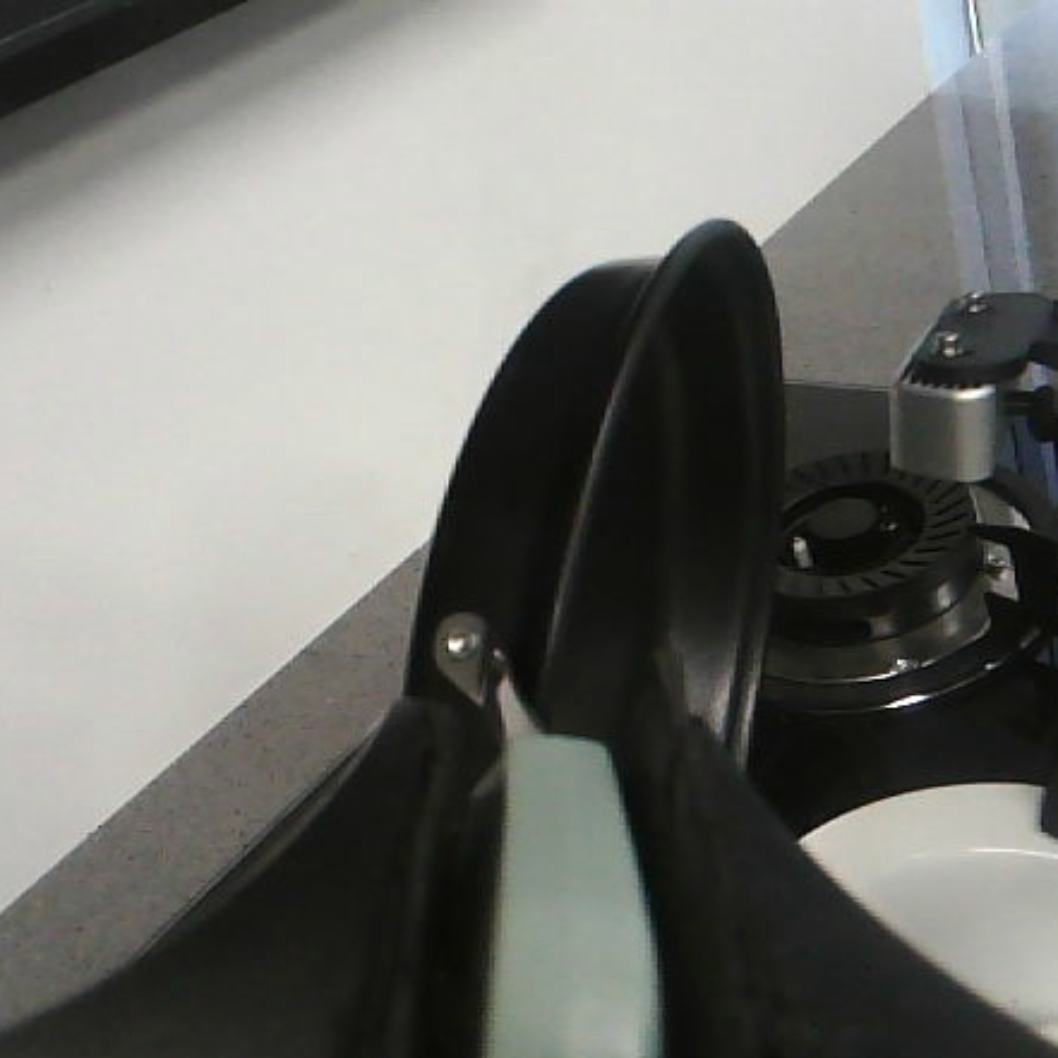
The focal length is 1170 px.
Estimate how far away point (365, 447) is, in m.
0.671
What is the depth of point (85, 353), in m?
0.545
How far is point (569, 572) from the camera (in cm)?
15.2
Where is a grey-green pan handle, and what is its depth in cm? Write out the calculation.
Position in the image: (572, 1020)
Edges: (496, 941), (656, 953)
Size in pixels = sqrt((656 - 496)**2 + (953 - 941)**2) = 160 px
Physical size ~ 1.1 cm
Distance = focal length * physical size / size in pixels = 1170 * 1.1 / 160 = 8.0 cm
